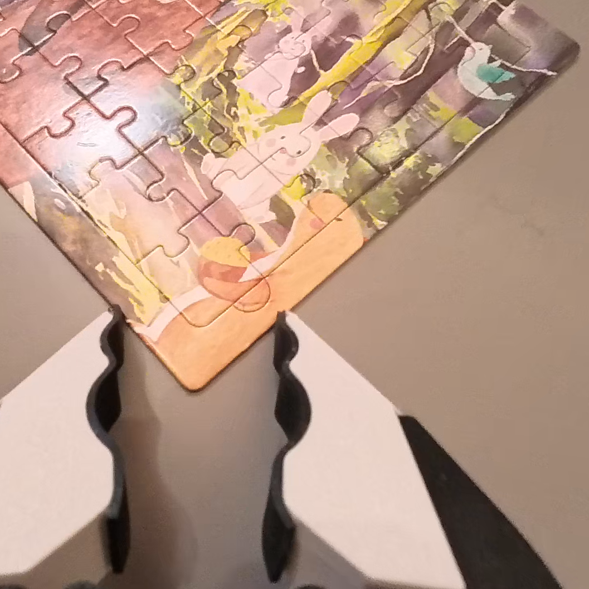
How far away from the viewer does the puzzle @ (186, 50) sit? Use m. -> 0.194 m
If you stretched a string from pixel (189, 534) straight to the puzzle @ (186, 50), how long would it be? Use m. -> 0.186 m
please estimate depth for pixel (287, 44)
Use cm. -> 20.5 cm
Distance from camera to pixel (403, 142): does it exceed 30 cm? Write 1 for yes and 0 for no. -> 0
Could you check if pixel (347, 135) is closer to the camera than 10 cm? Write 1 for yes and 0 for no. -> 0
